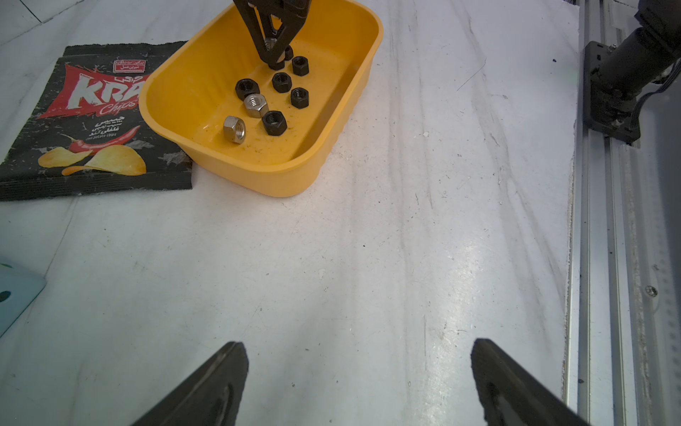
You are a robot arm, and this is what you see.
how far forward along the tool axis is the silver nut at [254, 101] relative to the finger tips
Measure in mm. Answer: 230 mm
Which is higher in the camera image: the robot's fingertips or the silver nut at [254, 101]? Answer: the silver nut at [254, 101]
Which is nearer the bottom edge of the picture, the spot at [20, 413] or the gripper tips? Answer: the spot at [20, 413]
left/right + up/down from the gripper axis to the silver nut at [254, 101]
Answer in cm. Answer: left 10.6 cm; up 7.2 cm
